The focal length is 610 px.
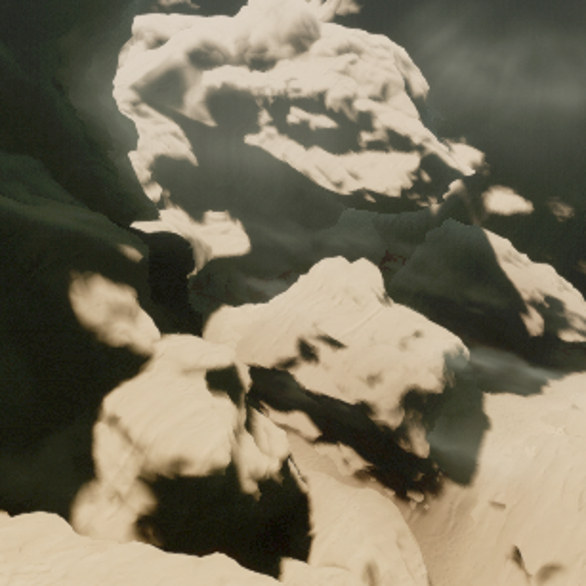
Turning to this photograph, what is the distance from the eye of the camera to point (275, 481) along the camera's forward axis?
28.1 metres

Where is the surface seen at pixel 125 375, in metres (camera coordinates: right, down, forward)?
(-7.74, 3.79, 27.58)

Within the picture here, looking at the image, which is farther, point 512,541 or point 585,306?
point 585,306

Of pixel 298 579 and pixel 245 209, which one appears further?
pixel 245 209

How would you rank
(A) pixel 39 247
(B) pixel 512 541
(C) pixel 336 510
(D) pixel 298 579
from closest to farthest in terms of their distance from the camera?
(D) pixel 298 579 → (A) pixel 39 247 → (C) pixel 336 510 → (B) pixel 512 541

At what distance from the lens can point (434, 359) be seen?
4516cm

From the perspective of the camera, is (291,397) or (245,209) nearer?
(291,397)

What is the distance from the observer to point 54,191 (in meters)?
33.3

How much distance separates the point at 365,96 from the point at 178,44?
23667 millimetres

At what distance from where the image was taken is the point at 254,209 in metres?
66.6

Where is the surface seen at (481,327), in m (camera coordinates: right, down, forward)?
(18.74, 3.54, 61.56)

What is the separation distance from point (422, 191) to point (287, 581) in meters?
42.5

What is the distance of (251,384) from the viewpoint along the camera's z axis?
1777 inches

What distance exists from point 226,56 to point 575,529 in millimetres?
61116

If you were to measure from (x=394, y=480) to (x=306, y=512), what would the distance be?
10249 millimetres

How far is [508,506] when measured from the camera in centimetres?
3701

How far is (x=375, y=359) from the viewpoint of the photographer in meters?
43.6

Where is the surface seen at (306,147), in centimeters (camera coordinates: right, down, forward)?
(121, -1462, 6291)

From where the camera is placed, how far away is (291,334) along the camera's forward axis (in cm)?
4532

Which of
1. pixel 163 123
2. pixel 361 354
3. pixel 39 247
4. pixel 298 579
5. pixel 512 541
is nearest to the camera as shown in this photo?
pixel 298 579

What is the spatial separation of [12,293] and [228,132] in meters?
44.0

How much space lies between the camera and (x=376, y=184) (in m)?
57.8

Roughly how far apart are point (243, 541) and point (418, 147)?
4220 centimetres
